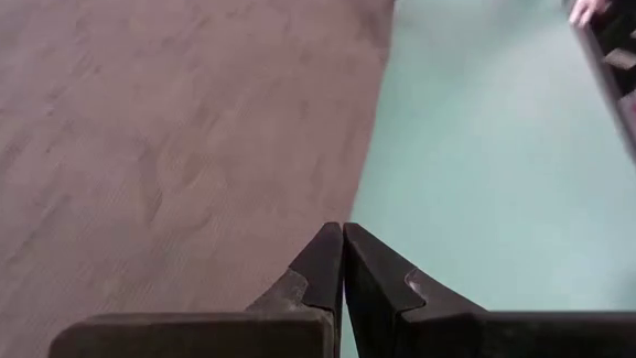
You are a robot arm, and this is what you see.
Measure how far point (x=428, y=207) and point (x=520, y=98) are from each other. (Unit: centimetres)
15.6

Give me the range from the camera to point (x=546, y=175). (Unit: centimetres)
24.8

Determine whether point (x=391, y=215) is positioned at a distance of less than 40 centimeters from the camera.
yes

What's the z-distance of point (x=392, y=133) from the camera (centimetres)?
23.1

